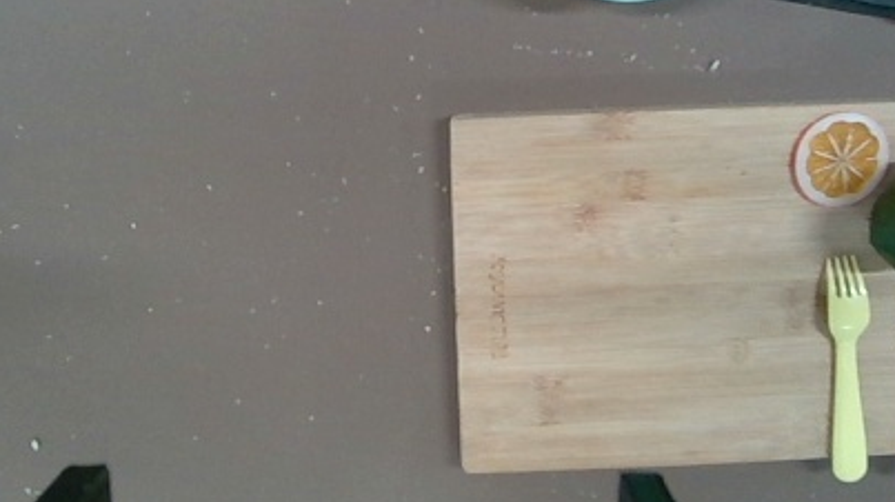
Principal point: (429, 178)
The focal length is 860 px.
Operator: With the camera at the origin and axes x right, y down, z forward, what are the coordinates of the orange slice in cm?
Robot: (24.4, -1.6, 50.9)
